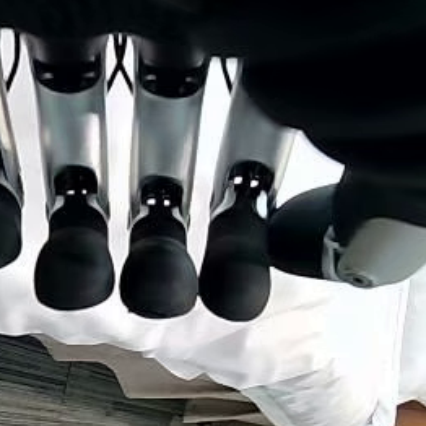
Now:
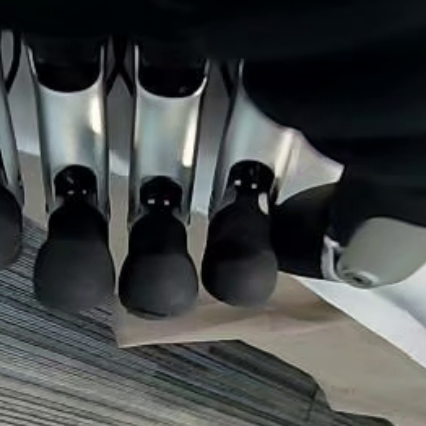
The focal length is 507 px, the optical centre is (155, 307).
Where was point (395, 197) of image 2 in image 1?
on the gripper
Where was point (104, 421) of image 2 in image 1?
out of view
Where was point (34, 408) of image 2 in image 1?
out of view
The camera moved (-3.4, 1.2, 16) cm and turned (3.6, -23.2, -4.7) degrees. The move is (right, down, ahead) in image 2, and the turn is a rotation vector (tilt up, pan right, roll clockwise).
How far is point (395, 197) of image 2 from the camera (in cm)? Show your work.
Match in image 1: it moves with the camera, so can't triangulate
Estimated depth ~ 7.7 cm
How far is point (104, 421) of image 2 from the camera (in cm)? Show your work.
Match in image 1: out of view, so can't triangulate
Estimated depth ~ 72.1 cm
